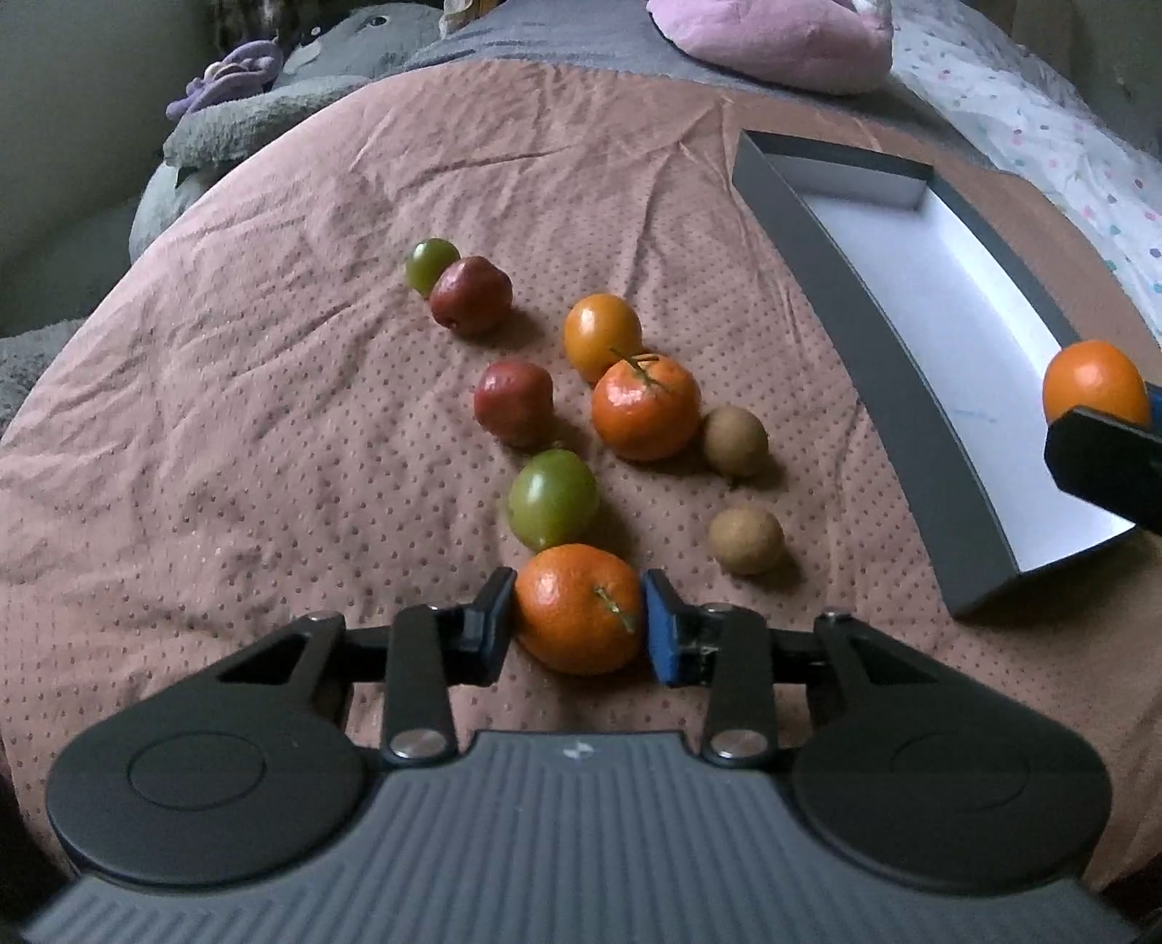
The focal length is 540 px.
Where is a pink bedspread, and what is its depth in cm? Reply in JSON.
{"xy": [254, 406], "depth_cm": 19.8}
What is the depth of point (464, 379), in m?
0.226
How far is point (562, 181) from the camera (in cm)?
31.8
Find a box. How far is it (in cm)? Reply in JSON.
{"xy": [894, 393], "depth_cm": 20.4}
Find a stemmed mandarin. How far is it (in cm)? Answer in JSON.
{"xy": [574, 605], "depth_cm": 13.2}
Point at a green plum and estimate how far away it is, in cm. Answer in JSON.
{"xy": [553, 498], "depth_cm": 17.2}
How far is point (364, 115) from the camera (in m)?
0.360
